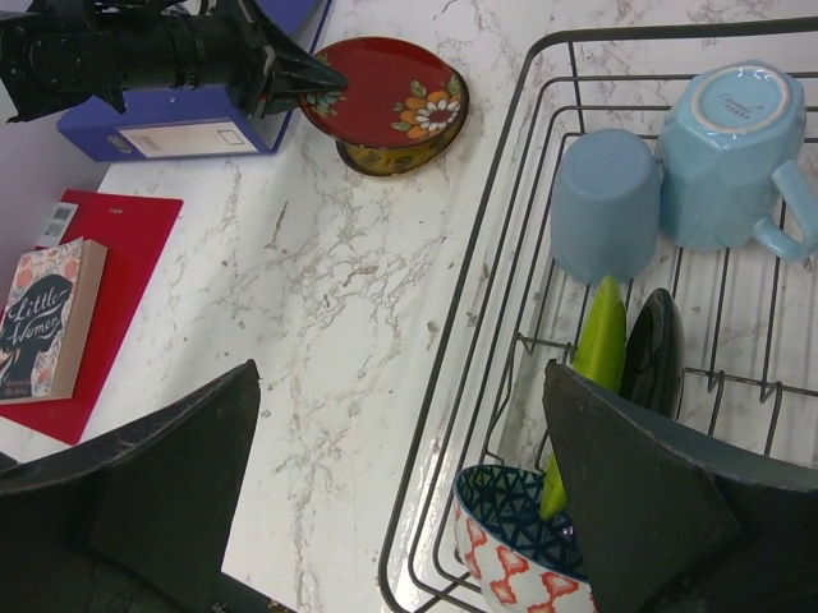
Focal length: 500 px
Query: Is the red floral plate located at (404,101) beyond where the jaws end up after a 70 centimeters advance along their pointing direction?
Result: No
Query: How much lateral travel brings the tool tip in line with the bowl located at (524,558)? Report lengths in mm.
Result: right by 58
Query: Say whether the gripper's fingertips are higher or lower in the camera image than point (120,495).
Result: Higher
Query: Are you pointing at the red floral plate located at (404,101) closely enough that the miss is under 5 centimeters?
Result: No
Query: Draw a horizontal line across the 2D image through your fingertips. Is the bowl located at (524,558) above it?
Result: No
